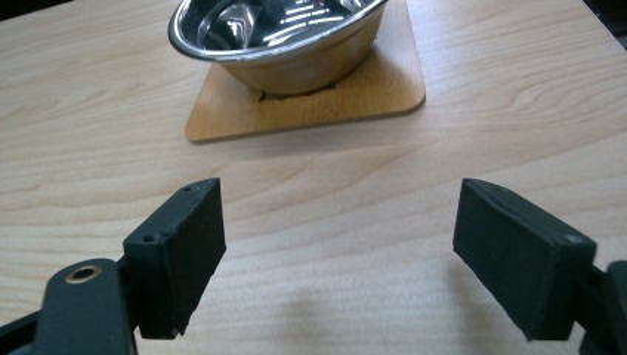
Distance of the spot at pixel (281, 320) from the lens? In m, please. about 0.119 m
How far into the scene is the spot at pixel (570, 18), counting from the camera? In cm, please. about 17.2 cm
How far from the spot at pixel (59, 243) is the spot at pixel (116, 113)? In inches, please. about 4.2 in
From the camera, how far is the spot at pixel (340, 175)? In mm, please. about 150 mm
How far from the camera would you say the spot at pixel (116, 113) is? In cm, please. about 23.8 cm
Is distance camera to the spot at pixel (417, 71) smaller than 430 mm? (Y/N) Y
